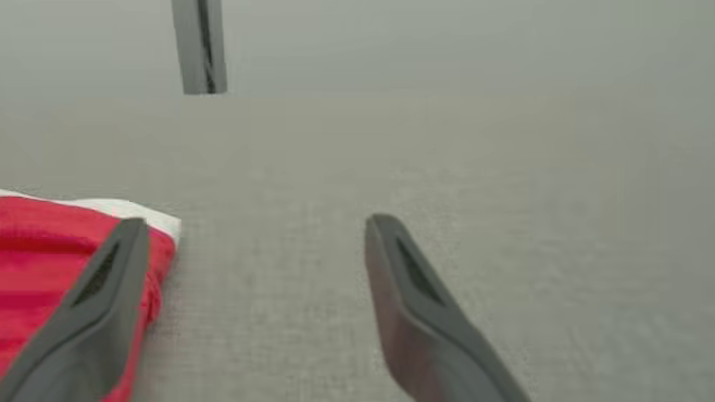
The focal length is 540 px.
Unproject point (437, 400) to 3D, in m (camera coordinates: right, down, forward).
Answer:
(0.010, 0.027, 0.080)

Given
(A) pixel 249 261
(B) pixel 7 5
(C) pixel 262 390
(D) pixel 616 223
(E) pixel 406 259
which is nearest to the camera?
(E) pixel 406 259

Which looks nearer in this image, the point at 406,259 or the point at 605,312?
the point at 406,259

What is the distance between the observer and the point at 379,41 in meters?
0.638

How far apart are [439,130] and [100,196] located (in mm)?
227

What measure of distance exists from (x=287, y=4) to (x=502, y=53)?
0.885 ft

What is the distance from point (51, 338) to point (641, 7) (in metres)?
0.761

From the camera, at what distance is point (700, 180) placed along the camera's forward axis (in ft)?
1.178

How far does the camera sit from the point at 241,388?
209 mm

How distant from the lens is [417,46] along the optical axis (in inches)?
25.62

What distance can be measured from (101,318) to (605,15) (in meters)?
0.728

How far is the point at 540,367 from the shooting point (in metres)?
0.235

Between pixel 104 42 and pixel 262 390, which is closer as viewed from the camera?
pixel 262 390

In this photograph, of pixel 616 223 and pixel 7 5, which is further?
pixel 7 5

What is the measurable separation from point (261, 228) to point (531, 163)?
178 millimetres

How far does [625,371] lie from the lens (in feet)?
0.780

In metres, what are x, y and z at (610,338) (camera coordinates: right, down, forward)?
(0.102, 0.056, 0.251)

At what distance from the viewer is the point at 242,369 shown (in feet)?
0.706

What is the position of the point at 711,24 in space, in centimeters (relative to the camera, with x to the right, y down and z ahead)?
(42.7, -21.8, 71.3)

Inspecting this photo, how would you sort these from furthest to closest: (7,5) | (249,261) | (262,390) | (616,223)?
(7,5)
(616,223)
(249,261)
(262,390)

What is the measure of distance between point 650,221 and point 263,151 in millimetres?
218

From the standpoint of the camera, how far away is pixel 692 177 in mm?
363

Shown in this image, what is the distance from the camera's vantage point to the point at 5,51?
555mm
